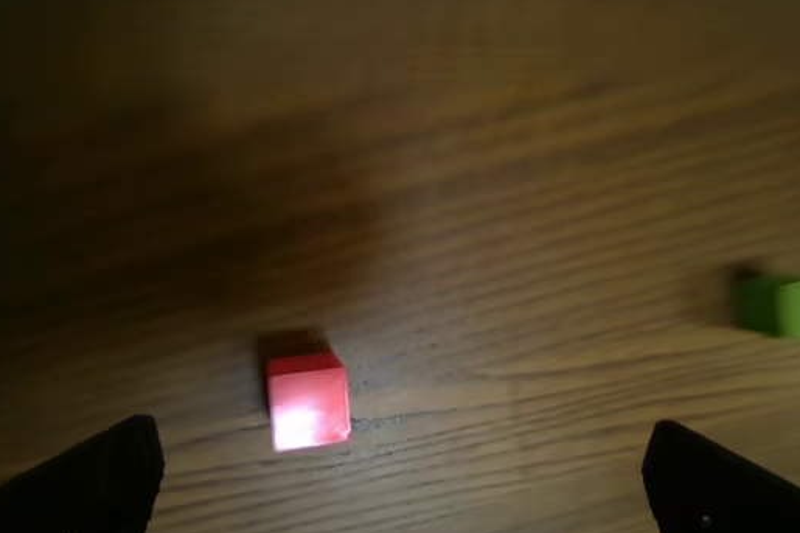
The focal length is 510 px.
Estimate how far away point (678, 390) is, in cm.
24.2
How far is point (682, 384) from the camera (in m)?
0.243
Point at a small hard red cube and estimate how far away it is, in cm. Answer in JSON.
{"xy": [308, 378], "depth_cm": 16.9}
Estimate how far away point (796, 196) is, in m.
0.260
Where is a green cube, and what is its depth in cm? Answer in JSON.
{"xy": [782, 302], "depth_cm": 22.8}
